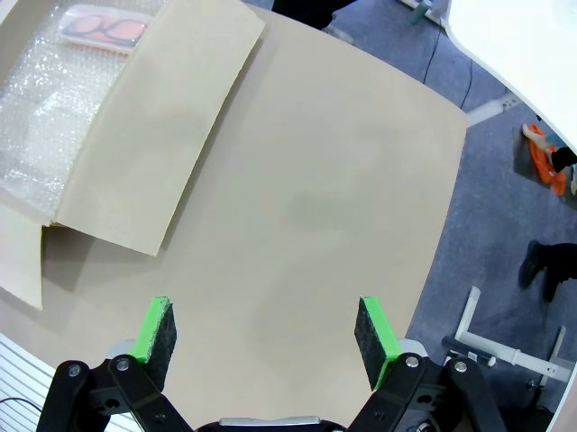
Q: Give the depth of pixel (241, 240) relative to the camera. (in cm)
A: 39.3 cm
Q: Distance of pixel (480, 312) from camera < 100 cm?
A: No
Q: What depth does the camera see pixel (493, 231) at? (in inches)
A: 57.9 in
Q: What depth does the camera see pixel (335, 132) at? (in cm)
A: 42.1 cm
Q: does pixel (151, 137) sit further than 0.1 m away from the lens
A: Yes
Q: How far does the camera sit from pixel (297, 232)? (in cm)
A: 40.5 cm
